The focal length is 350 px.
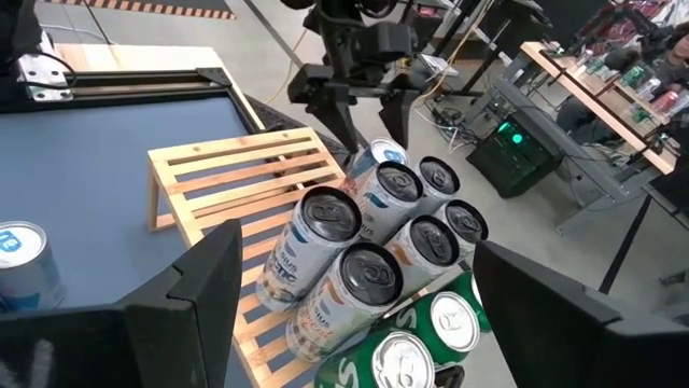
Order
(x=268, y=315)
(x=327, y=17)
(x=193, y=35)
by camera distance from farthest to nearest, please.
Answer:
(x=193, y=35) > (x=327, y=17) > (x=268, y=315)

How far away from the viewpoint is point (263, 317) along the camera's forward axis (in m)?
0.36

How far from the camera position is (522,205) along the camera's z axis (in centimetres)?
267.8

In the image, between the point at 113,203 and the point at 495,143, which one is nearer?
the point at 113,203

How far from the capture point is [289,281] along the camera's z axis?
0.32 meters

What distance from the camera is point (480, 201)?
2455 mm

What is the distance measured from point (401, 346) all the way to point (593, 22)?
3.32m

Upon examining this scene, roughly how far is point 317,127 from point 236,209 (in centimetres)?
182.2

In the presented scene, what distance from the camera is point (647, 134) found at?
87.18 inches

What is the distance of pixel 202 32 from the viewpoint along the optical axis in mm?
2262

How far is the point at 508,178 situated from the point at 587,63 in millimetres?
1015

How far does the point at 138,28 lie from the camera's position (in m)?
2.02

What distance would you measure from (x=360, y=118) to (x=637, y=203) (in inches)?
133.76

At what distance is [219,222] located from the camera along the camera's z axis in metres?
0.41

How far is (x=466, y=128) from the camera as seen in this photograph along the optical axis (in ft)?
9.69

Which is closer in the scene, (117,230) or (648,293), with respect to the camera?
(117,230)

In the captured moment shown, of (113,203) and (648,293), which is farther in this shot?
(648,293)

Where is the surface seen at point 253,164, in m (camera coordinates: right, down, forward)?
(-0.148, -0.048, 0.535)

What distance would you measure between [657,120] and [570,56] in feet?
2.43

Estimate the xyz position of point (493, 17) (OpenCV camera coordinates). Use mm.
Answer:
(1277, -1575, 3054)

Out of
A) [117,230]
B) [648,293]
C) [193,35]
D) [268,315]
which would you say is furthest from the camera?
[648,293]

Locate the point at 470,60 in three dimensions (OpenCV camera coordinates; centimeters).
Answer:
(126.0, -139.6, 358.6)

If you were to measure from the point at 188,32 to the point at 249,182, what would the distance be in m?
2.13
